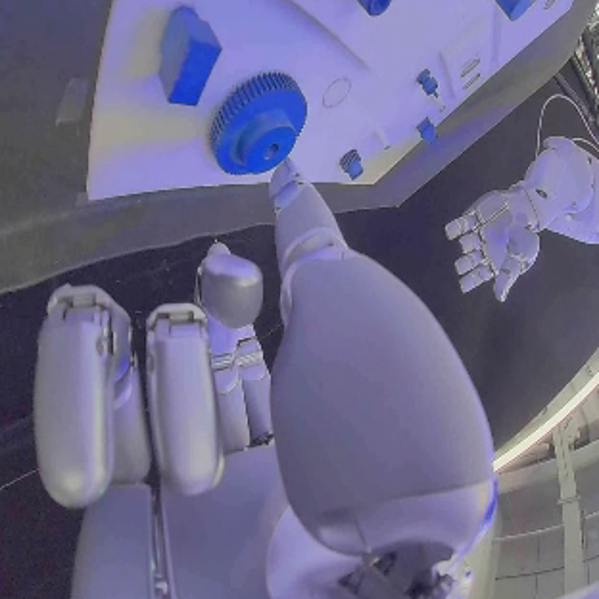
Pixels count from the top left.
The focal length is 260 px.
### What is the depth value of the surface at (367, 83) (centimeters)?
Roughly 16.4 cm

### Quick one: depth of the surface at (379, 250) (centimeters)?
Roughly 103.4 cm

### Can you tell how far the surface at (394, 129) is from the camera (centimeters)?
Roughly 26.0 cm

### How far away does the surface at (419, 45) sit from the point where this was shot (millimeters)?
Roughly 145 mm

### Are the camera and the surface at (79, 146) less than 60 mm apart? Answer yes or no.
No

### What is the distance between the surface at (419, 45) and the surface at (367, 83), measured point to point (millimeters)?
Roughly 49 mm

